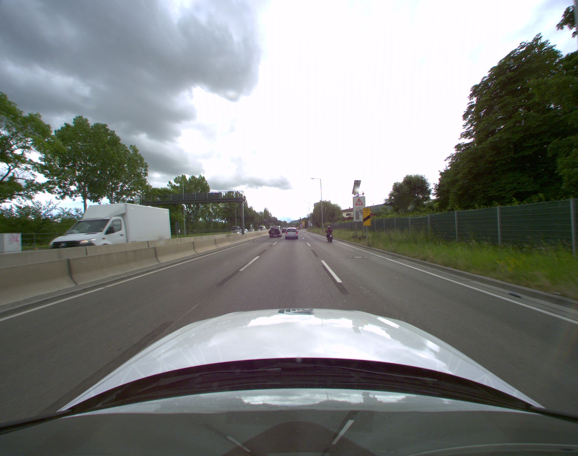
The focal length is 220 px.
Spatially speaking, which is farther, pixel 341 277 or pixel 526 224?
pixel 526 224

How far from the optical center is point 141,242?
13469mm

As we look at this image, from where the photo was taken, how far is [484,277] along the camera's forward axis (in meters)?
5.86

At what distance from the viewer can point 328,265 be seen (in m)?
8.60

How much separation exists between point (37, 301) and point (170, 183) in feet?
209

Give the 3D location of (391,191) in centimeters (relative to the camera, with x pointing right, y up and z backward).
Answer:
(1544, 547, -3384)

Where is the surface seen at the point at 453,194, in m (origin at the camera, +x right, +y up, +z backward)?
(12.16, 2.44, -16.38)

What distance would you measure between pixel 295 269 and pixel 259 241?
1782 cm

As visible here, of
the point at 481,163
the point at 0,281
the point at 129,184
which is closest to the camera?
the point at 0,281

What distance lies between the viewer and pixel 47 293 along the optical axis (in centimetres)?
508

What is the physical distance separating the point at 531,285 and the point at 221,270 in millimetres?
8579

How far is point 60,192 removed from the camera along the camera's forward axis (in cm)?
2943

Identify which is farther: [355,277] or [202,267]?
[202,267]

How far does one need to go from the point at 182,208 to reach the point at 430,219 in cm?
6022

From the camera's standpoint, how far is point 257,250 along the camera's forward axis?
48.9ft

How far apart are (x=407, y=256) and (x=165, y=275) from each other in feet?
32.5

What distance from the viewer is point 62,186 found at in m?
29.0

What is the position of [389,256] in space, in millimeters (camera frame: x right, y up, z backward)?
(4929, -1506, -11086)

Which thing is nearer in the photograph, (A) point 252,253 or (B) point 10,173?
(A) point 252,253

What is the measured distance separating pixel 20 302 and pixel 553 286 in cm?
1109

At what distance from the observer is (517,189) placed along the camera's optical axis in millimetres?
14166

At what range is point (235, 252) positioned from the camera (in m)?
13.7

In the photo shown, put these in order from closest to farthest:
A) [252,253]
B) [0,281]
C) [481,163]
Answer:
[0,281] < [252,253] < [481,163]
